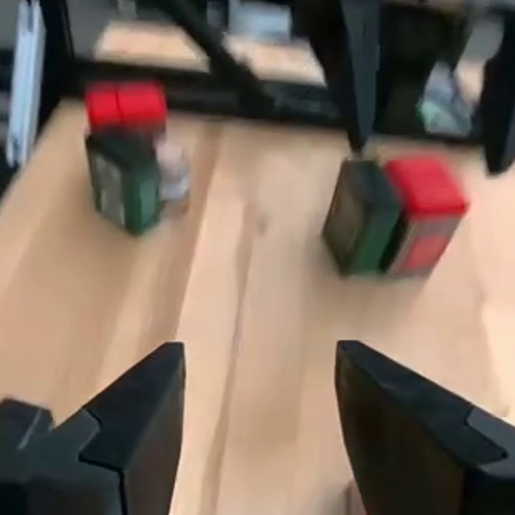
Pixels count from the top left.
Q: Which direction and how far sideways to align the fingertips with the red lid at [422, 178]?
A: 14.6 centimetres right
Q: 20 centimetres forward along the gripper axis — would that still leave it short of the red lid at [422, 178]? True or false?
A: true
